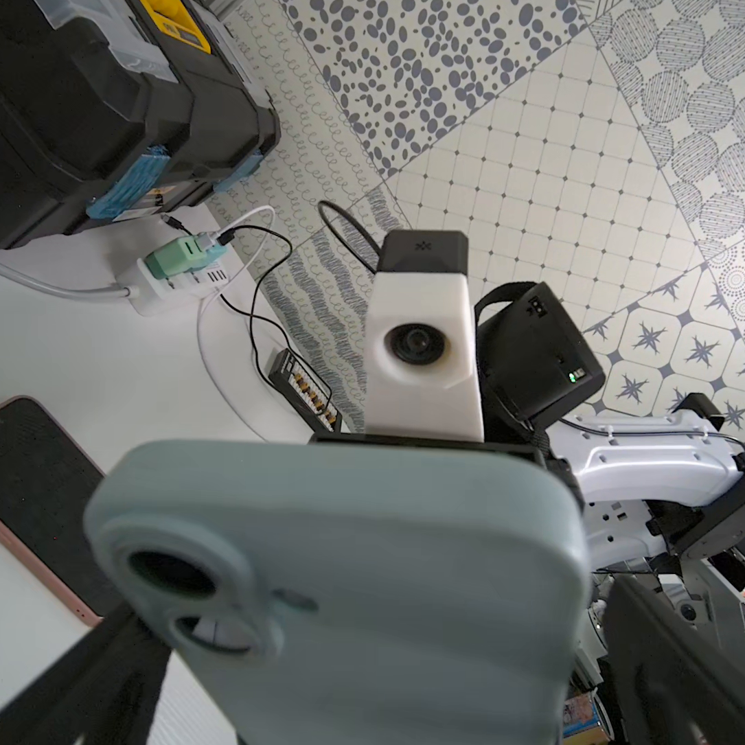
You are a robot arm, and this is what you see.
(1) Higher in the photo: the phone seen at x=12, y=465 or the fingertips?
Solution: The phone seen at x=12, y=465 is higher in the photo.
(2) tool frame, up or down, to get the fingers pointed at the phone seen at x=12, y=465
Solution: It's down.
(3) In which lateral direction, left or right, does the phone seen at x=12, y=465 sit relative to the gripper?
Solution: Confirmed: left.
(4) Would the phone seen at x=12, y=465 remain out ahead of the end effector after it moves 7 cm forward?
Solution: yes
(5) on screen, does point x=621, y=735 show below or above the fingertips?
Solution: Point x=621, y=735 appears below the fingertips in the shot.
